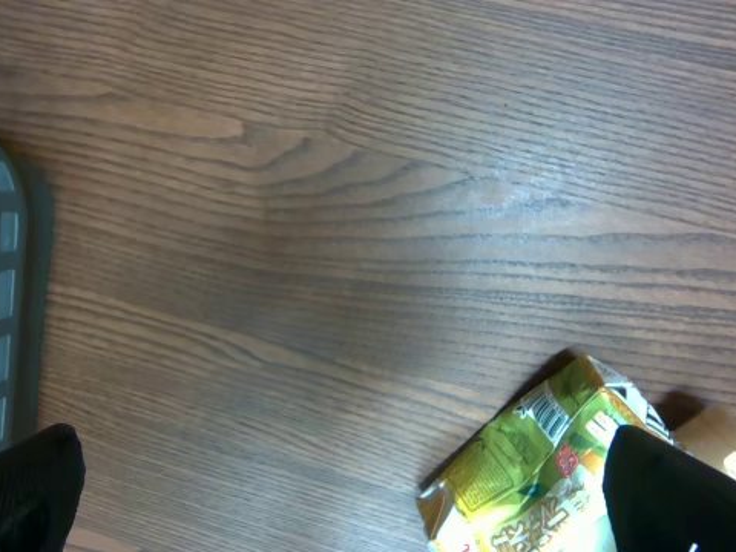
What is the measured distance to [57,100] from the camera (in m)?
0.291

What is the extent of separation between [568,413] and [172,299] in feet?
0.765

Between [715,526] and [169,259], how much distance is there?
0.289 metres

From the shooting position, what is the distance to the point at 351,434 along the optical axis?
1.000 feet

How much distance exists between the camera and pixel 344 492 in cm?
31.0

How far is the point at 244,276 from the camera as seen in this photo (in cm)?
29.7

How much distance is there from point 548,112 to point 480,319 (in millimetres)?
119

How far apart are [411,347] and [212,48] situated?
0.209 meters

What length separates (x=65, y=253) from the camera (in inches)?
11.89

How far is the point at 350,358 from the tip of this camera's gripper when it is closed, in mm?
205

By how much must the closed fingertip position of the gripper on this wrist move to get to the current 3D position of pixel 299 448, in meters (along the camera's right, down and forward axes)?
(-0.036, 0.074, 0.213)

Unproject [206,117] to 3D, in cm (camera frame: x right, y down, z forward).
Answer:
(-9.5, -9.3, 28.7)

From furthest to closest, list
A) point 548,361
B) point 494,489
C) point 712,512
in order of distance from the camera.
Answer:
point 548,361 → point 494,489 → point 712,512

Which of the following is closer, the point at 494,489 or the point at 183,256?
the point at 494,489

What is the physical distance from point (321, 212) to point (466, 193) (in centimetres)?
8.3

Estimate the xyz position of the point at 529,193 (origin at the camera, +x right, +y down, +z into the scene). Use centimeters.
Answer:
(8.9, -4.5, 28.2)

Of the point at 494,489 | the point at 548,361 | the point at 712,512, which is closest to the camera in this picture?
the point at 712,512

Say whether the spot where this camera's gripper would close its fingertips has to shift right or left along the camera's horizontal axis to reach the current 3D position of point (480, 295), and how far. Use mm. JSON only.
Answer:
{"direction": "right", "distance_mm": 71}

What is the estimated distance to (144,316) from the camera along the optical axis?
304 mm

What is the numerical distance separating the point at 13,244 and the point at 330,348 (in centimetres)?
18.4

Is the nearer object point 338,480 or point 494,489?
point 494,489

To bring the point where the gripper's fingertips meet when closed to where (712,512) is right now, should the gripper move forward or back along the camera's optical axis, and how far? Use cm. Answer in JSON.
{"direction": "back", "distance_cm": 2.7}

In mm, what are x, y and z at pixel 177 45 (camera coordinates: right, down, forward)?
(-112, -135, 283)

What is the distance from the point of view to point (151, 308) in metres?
0.303

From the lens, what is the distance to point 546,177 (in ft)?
0.920

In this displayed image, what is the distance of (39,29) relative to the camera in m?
0.286
